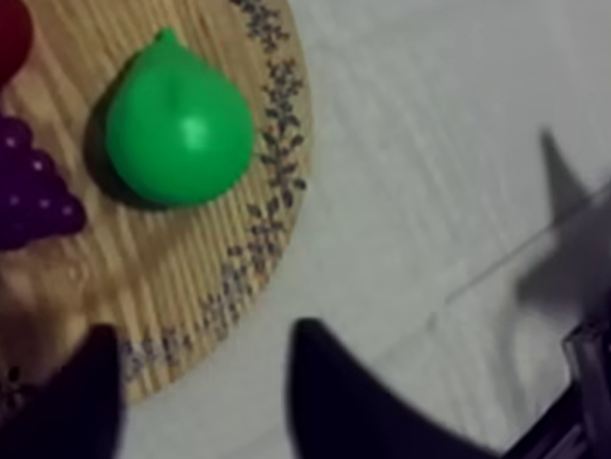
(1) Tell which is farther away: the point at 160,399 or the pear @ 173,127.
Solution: point at 160,399
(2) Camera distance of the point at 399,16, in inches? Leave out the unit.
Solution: 16.7
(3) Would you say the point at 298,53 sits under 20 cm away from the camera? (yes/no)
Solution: No
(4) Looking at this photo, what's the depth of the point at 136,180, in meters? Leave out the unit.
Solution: 0.287
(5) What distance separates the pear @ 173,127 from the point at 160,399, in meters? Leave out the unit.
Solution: 0.144
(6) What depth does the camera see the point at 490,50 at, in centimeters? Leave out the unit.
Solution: 46.5
